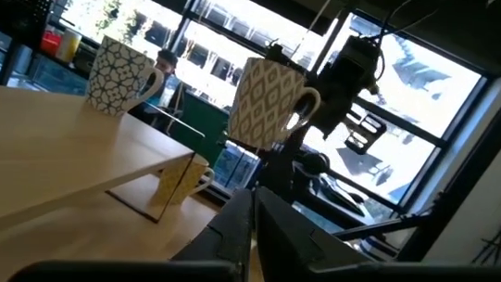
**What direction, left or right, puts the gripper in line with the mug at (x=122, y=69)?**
Left.

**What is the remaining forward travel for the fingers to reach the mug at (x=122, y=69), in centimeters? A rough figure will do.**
Roughly 37 cm.

